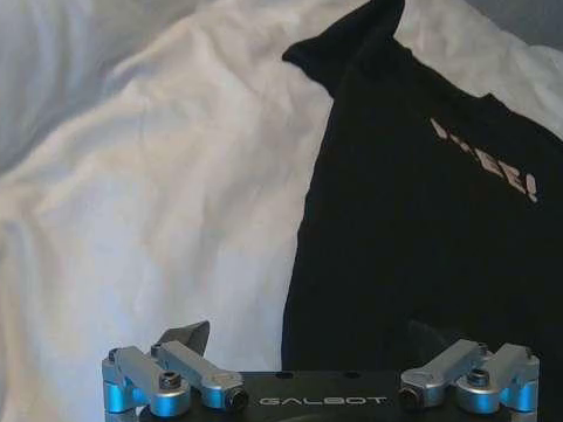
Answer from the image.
Is the distance from the camera to the T-shirt at (436,230) smaller than the distance from the camera to the duvet at (118,173)?
No.
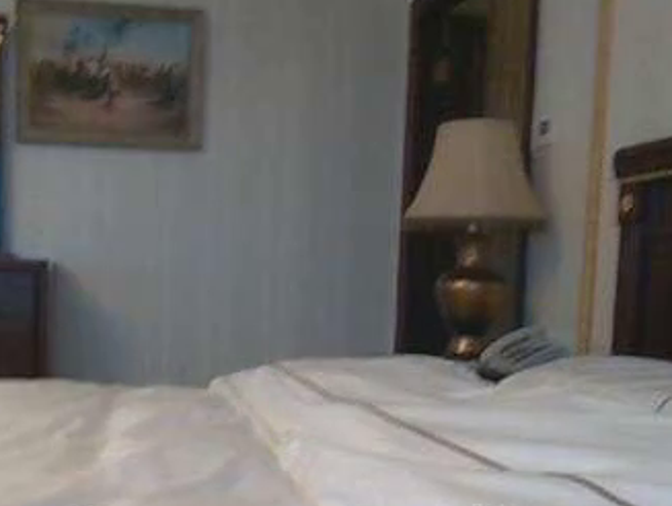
Is the distance from the camera to the point at (500,490) smaller than the distance from the camera to the point at (218,31)?
Yes.
